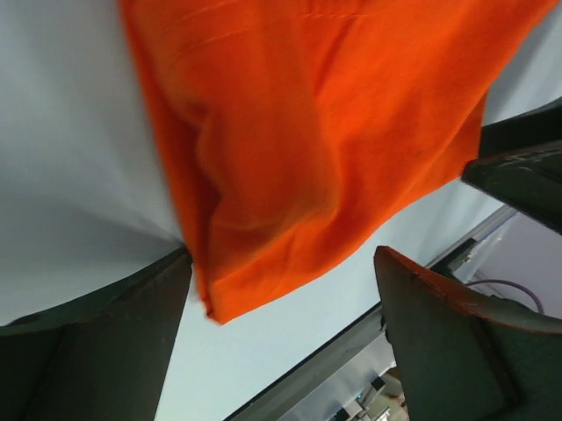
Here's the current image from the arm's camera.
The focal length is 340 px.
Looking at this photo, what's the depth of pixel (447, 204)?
34.5cm

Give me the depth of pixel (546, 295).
68.8cm

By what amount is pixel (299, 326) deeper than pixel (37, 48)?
21.8cm

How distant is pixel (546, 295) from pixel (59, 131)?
86.2cm

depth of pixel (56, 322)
7.0cm

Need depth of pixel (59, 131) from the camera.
9.0cm

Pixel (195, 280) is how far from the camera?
16.2cm

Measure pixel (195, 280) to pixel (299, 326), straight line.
15.8cm

